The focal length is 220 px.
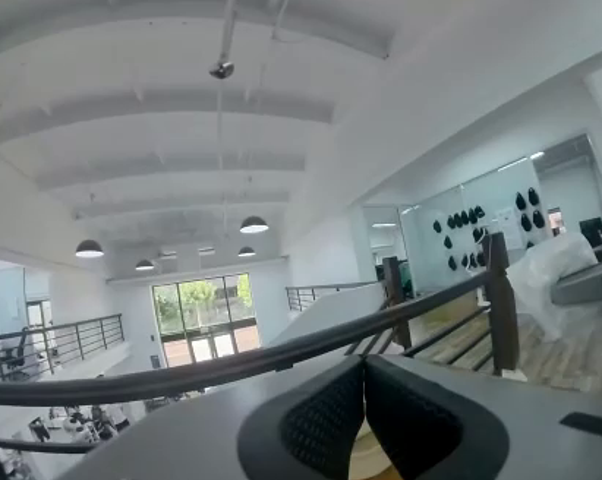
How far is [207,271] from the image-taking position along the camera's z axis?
6461mm

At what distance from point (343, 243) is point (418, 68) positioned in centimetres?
289.6

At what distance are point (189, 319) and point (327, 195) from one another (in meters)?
5.901

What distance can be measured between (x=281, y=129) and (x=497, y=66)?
330.1 centimetres

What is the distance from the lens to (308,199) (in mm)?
4721

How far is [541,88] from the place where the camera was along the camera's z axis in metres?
0.777

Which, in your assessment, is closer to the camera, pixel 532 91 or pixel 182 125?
pixel 532 91

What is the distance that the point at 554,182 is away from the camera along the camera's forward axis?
318.2 cm

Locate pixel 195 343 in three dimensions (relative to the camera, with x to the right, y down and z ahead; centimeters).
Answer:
(-360.4, 331.1, 693.0)

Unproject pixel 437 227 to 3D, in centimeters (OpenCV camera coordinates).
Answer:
(258.5, -26.5, 371.1)

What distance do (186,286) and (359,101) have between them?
672.1 centimetres

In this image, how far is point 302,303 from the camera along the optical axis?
20.214 ft

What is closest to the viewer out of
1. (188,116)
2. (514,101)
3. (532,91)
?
(532,91)

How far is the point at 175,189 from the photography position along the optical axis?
15.932 ft

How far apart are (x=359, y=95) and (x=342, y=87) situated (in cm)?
37.2

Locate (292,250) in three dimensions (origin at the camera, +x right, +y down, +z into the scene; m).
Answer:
(-0.263, 0.318, 6.551)

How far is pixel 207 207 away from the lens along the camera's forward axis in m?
5.408

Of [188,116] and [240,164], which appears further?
[240,164]

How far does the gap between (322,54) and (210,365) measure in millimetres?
3151

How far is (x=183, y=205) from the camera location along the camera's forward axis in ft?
17.052

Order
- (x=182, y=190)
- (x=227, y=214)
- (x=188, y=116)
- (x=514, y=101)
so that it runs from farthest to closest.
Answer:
1. (x=227, y=214)
2. (x=182, y=190)
3. (x=188, y=116)
4. (x=514, y=101)

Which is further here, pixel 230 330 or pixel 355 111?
pixel 230 330

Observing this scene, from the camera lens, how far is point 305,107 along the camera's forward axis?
3.303m
